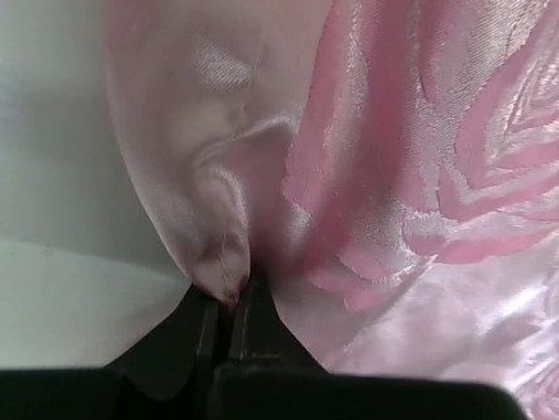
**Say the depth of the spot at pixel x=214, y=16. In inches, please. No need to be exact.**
approx. 4 inches

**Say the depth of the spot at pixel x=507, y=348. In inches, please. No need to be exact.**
approx. 9 inches

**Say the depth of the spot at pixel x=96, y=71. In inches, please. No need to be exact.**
approx. 4 inches

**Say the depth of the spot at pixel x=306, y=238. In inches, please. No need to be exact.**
approx. 5 inches

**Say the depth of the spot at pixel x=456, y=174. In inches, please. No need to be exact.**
approx. 6 inches

